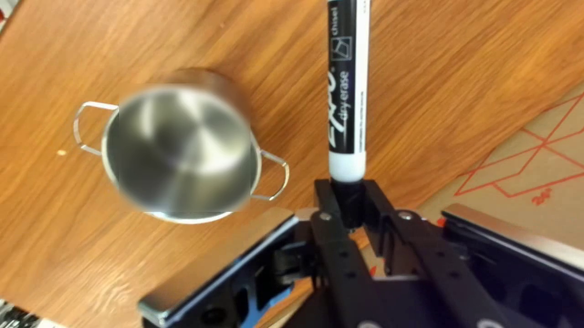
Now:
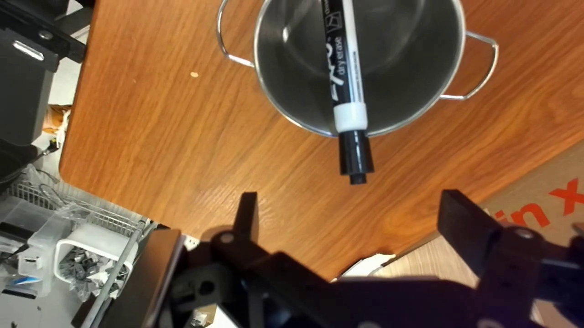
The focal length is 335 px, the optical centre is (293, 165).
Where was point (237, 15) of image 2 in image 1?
[108, 111]
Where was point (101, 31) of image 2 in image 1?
out of view
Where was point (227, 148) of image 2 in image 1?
[88, 221]
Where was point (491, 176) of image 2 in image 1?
hidden
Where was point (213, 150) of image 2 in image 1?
[72, 223]
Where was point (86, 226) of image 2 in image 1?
out of view
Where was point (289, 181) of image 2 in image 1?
[148, 257]
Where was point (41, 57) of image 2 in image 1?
out of view
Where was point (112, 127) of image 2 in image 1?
out of view
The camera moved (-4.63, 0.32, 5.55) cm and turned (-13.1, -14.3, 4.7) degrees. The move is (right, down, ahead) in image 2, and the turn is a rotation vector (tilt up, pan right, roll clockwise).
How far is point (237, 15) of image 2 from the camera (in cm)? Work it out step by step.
Same point in image 1: (108, 111)
Lens distortion: small
With the camera's turn undone = (108, 111) rotated by (13.1, 14.3, -4.7) degrees = (192, 49)
Shift in x = 192 - 237 = -45 px
Pixels from centre = 192 - 293 = -101 px
Depth = (focal length * move right - pixels from centre * move ahead) / shift = (335 * (-4.63) - (-101) * 5.55) / (-45) = (-1551.05 - (-560.55)) / (-45) = -990.5 / (-45) = 22.0 cm
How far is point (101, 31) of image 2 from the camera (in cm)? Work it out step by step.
Same point in image 1: out of view, so can't triangulate
Depth by eye ~ 23.7 cm
